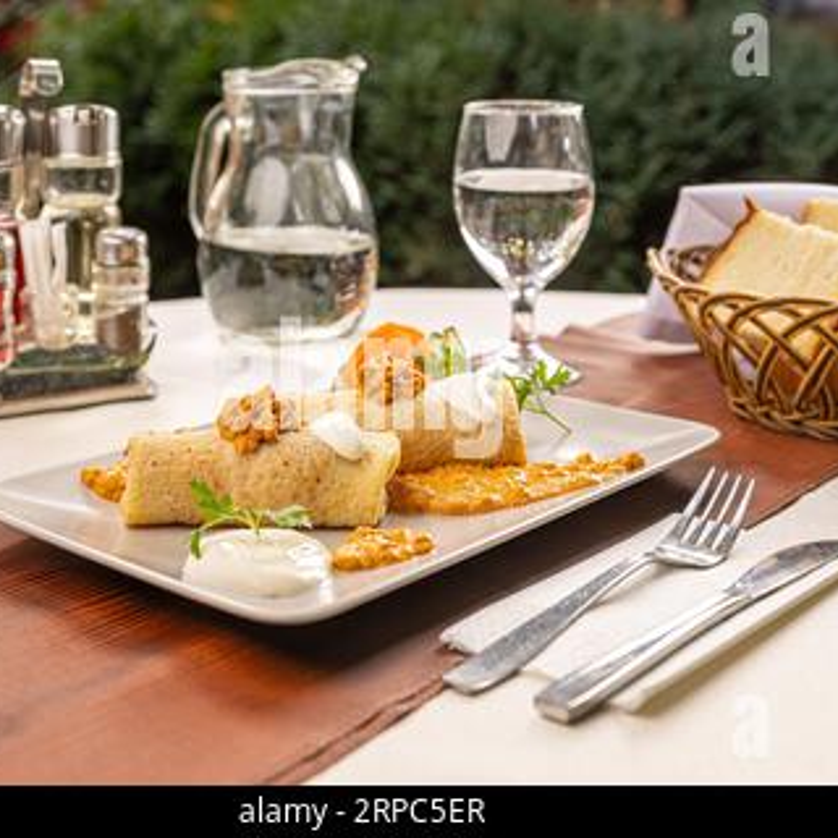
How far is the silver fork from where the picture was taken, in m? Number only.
1.045
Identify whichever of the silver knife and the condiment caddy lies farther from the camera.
condiment caddy
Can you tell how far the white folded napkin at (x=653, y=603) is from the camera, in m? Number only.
0.996
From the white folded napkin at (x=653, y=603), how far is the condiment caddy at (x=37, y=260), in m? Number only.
0.452
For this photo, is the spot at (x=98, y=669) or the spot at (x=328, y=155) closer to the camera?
spot at (x=98, y=669)
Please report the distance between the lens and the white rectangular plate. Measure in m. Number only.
1.040
